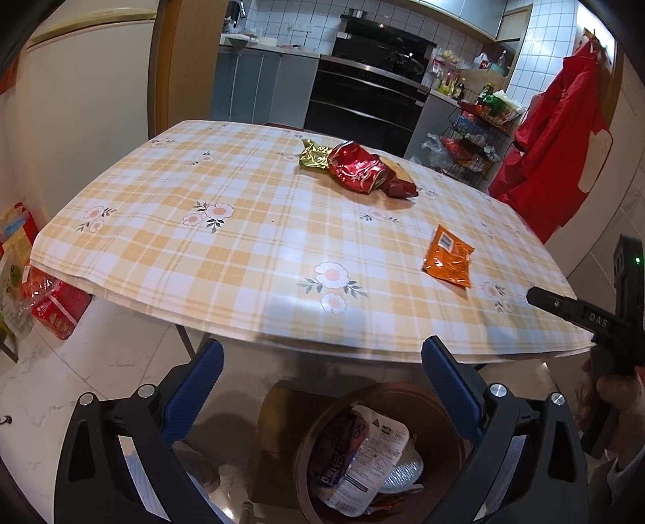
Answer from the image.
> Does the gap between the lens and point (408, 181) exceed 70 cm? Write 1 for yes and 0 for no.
0
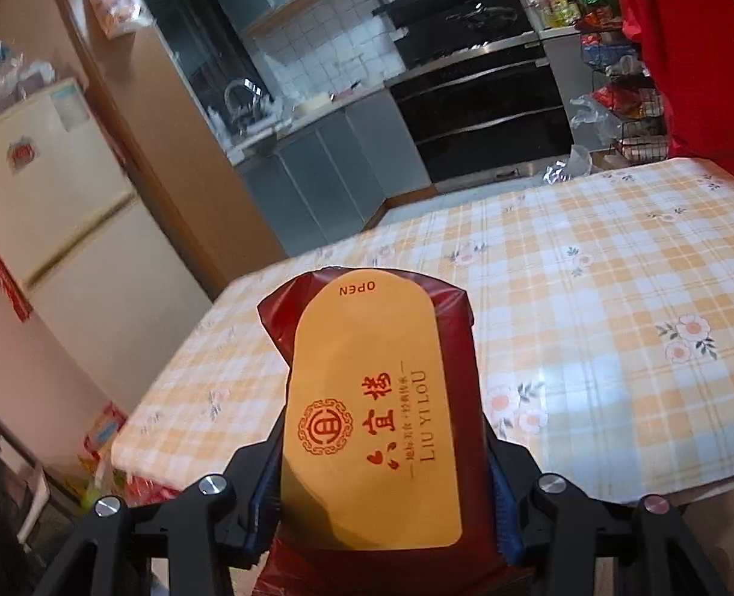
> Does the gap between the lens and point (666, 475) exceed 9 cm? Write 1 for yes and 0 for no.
1
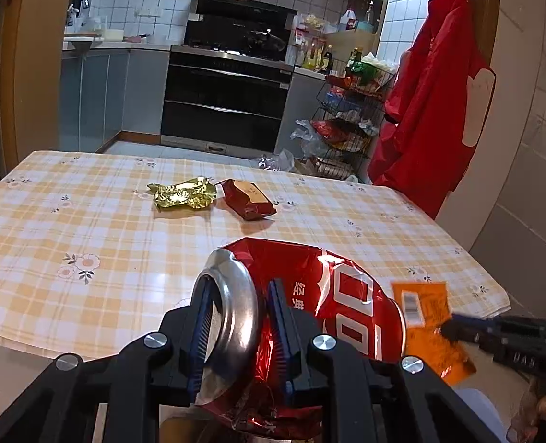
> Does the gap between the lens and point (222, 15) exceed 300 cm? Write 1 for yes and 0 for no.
0
